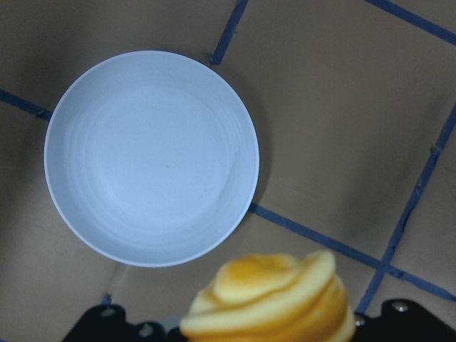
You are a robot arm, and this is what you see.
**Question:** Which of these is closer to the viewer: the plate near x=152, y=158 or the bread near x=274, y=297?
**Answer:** Comparing how far the plate near x=152, y=158 and the bread near x=274, y=297 are from the camera, the nearer is the bread.

